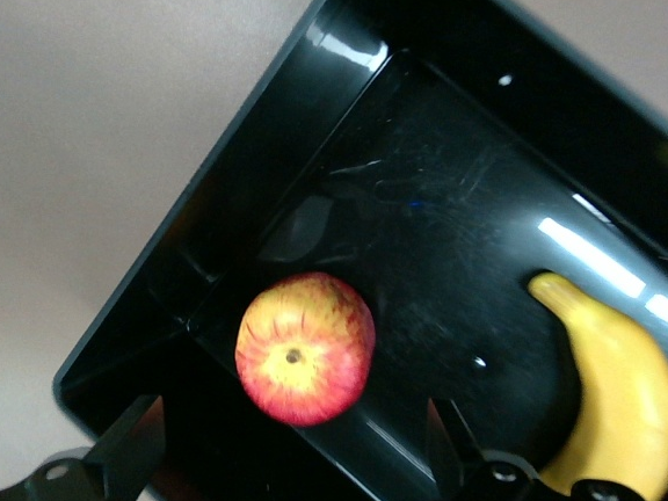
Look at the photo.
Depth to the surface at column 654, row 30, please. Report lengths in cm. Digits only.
22.1
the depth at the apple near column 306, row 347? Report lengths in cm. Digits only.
20.3
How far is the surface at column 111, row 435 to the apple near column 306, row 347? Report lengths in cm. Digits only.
9.6
